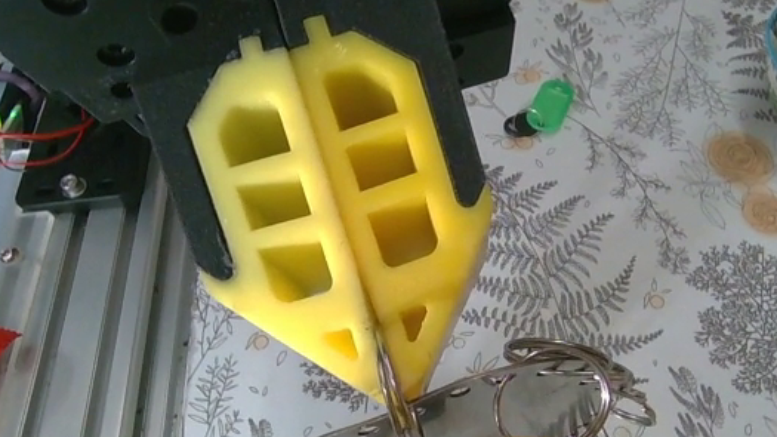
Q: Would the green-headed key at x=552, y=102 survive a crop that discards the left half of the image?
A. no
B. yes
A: B
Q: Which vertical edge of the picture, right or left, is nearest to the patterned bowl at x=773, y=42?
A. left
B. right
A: B
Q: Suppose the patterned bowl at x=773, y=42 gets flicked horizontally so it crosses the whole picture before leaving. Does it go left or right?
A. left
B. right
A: A
